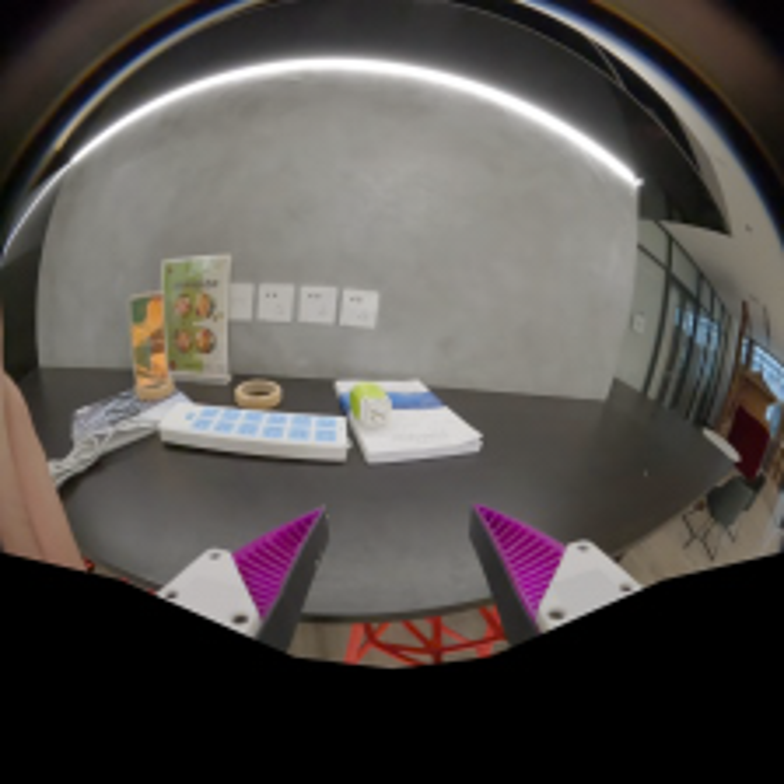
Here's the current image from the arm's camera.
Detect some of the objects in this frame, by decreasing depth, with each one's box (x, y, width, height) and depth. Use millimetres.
white wall socket: [340, 290, 42, 39], 713 mm
white wall socket: [298, 287, 38, 39], 693 mm
white wall socket: [256, 284, 38, 38], 671 mm
white wall socket: [228, 284, 28, 38], 660 mm
beige tape roll: [234, 378, 50, 32], 636 mm
green and white box: [161, 256, 70, 129], 579 mm
white book: [336, 382, 147, 84], 566 mm
beige tape roll: [133, 378, 42, 24], 498 mm
white power strip: [161, 402, 189, 60], 416 mm

